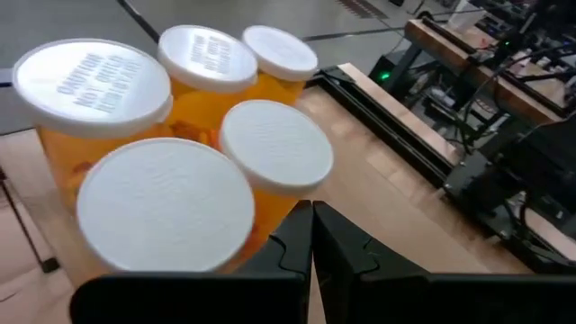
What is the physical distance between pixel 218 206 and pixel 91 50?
76mm

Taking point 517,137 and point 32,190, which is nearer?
point 32,190

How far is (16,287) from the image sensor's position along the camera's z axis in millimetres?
216

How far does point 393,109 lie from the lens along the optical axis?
643 millimetres

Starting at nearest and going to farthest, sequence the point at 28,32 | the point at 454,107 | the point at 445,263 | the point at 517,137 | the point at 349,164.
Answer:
the point at 445,263 → the point at 349,164 → the point at 517,137 → the point at 28,32 → the point at 454,107

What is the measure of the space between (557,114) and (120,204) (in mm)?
1719

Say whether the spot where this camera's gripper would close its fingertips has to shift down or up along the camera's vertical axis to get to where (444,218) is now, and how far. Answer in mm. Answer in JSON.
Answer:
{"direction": "down", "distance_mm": 68}

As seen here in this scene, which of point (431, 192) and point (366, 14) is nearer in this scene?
point (431, 192)

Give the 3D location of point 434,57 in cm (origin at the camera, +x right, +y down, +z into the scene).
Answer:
(70.1, -52.1, 140.4)

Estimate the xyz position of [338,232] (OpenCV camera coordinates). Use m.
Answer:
(0.013, 0.018, 0.077)

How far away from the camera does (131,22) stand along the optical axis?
83.13 inches

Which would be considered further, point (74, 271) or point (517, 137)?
point (517, 137)

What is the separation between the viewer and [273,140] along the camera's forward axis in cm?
10.6

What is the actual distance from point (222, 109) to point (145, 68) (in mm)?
37

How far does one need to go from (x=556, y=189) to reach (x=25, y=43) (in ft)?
7.583

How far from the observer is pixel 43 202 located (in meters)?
0.127

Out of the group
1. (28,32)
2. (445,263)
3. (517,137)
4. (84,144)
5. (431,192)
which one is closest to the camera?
(84,144)

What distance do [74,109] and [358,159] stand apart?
182 mm

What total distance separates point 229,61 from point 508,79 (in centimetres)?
165.9

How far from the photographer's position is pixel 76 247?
0.121 metres

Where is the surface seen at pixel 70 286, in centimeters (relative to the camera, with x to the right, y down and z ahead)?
(-17.3, 9.6, 22.7)

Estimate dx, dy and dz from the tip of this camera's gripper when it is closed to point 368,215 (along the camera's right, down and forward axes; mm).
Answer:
(41, 14, 79)

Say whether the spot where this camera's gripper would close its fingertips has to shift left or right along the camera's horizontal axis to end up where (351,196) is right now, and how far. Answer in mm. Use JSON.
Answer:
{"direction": "right", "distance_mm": 31}

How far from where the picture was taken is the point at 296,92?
0.166m

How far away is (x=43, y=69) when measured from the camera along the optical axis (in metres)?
0.090

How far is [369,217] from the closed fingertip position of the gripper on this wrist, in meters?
0.090

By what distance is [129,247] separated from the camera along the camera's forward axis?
6.5 centimetres
